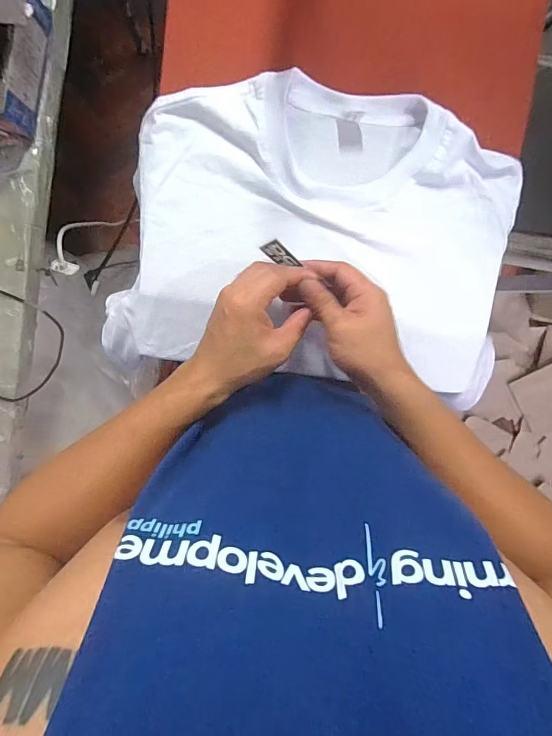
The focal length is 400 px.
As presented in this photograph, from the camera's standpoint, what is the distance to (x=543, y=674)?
17.1 cm

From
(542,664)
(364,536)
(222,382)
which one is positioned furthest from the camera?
(222,382)

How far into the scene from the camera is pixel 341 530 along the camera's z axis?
0.790 ft

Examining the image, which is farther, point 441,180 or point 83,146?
point 83,146

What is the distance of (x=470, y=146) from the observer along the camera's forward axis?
16.49 inches

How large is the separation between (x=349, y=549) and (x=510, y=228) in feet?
1.390

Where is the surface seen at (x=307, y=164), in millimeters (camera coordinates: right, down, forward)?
(34, -221, 412)

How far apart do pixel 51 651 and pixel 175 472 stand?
0.384 feet

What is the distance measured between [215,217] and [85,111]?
3.642 feet

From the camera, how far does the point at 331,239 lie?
44.3cm

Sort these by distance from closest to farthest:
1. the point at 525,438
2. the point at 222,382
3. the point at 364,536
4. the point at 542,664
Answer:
the point at 542,664 → the point at 364,536 → the point at 222,382 → the point at 525,438

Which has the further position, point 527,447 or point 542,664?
point 527,447

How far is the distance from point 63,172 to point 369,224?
1.167m

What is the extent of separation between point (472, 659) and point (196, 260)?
0.395 meters

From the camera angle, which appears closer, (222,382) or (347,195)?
(222,382)

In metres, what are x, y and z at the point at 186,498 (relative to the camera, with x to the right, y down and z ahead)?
(-0.055, 0.079, 0.252)

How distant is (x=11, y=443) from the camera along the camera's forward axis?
59.7 cm

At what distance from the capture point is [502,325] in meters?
1.477

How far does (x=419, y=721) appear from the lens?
0.157 meters

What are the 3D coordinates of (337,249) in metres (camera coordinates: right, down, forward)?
(0.071, -0.137, 0.446)

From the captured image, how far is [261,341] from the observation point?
1.143 ft

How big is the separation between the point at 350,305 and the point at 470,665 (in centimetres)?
26.5

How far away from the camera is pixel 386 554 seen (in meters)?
0.223
